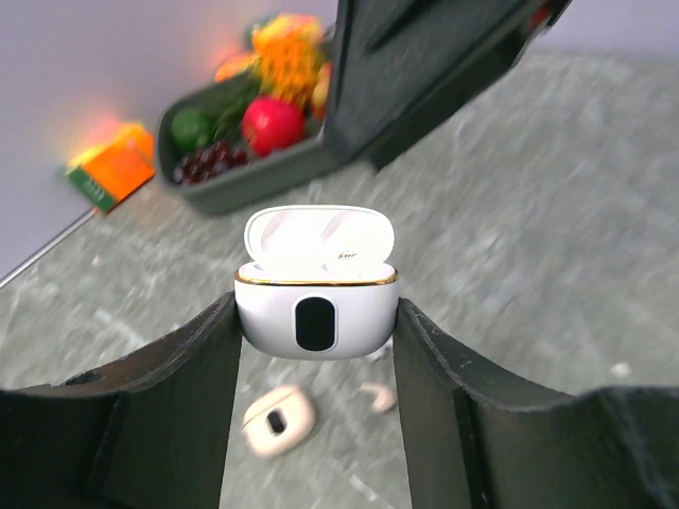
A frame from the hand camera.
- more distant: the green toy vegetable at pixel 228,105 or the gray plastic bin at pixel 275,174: The green toy vegetable.
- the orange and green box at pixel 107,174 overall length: 12 centimetres.
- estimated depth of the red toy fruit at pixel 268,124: 50 centimetres.
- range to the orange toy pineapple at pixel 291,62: 55 centimetres.
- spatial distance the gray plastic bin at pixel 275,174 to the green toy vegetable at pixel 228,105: 17 centimetres.
